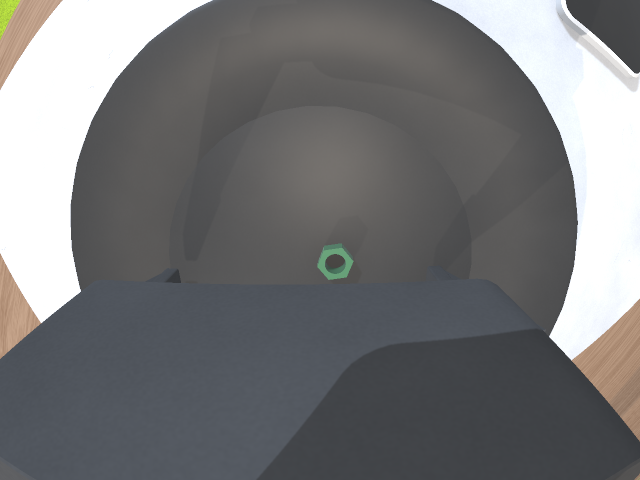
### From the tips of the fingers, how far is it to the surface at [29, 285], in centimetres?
Approximately 19.7 centimetres.

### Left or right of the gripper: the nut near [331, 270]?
Right.

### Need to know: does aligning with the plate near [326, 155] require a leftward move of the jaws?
No.

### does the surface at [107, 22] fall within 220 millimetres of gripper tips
Yes.

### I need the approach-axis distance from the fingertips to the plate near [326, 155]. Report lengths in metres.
Approximately 0.008 metres.

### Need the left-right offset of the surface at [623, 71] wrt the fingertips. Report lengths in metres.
Right: 0.178 metres.

